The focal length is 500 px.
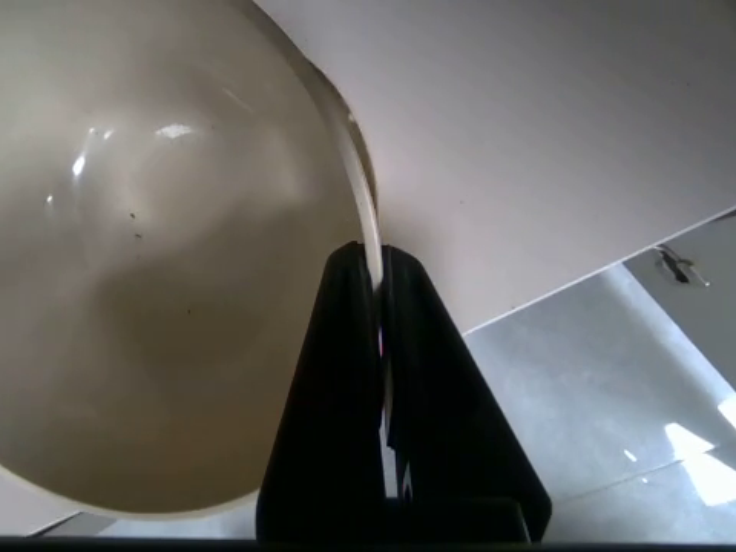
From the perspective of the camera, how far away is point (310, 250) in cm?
16.3

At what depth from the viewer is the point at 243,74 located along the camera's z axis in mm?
151

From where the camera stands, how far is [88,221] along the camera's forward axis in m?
0.172

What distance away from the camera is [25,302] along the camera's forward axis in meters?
0.158

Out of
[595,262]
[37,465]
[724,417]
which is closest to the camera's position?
[37,465]

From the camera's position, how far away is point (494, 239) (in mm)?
198

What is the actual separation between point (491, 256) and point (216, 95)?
0.116 m

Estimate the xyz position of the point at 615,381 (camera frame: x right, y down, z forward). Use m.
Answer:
(0.268, 0.114, 0.564)

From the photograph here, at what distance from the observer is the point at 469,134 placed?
20.0cm

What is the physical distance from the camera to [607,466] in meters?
0.563

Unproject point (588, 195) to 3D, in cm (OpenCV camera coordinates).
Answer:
(8.1, -3.0, 19.2)

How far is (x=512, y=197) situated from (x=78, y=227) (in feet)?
0.525

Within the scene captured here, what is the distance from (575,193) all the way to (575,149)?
0.055ft

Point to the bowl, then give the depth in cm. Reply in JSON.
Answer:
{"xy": [108, 246], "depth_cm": 17.4}

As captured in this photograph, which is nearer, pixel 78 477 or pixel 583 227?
pixel 78 477

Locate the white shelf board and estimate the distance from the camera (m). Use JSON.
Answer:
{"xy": [583, 138], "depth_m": 0.192}

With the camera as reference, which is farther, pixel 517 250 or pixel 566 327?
pixel 566 327

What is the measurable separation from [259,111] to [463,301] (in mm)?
103

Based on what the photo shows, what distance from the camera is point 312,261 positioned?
16.3 cm
